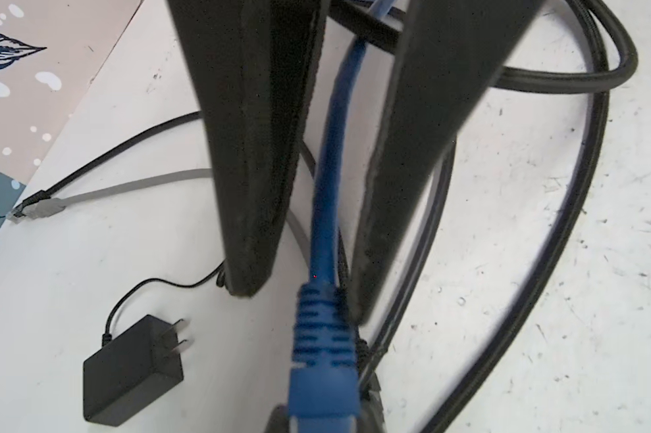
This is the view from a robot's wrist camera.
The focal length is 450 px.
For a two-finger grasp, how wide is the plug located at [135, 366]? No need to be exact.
41 millimeters
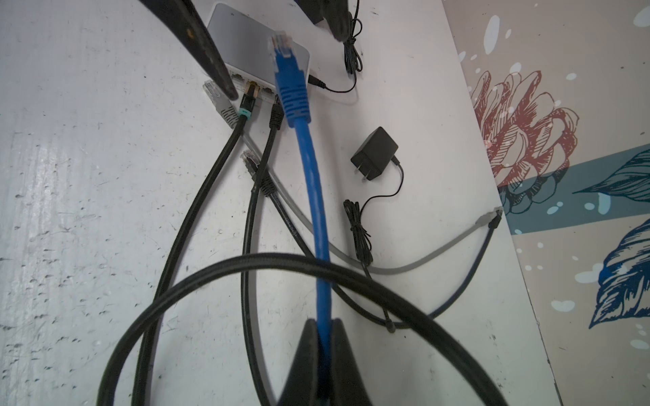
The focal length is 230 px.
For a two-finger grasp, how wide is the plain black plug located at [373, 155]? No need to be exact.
37 millimeters
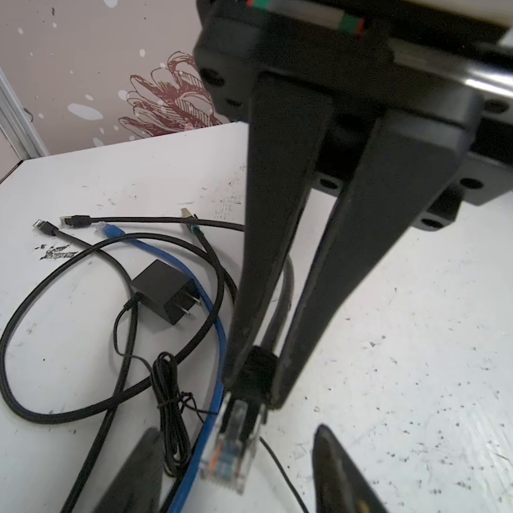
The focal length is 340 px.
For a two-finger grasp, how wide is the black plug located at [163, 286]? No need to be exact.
39 millimeters
